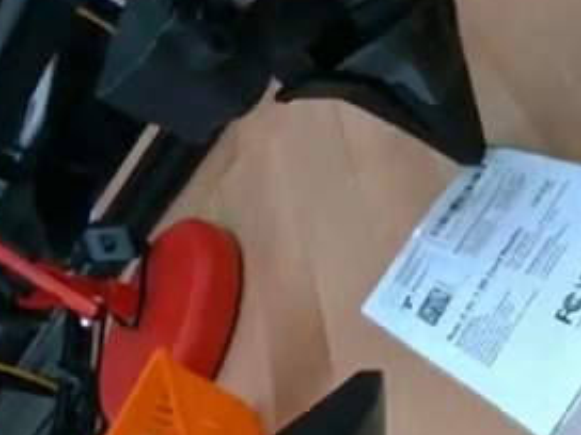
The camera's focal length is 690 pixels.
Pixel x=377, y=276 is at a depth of 0.322 m.
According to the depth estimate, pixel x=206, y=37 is 0.187 m from the camera.
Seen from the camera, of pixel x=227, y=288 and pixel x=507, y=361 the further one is pixel x=227, y=288.
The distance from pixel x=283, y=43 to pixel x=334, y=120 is 0.229 m.
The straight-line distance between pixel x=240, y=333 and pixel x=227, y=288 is 0.030 m.
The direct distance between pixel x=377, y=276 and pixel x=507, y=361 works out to 0.113 m.
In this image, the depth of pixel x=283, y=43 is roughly 0.197 m.
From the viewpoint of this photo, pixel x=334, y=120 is 0.424 m away.
